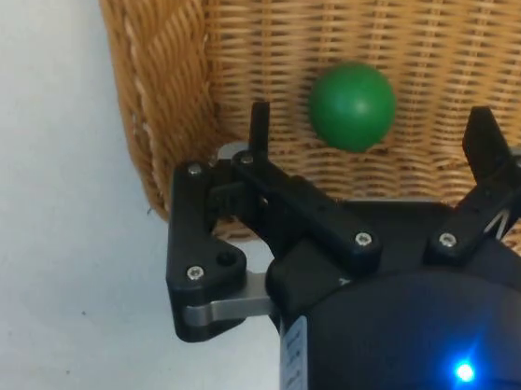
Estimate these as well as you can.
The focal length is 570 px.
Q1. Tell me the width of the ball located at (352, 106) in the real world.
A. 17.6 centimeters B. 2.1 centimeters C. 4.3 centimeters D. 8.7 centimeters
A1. C.

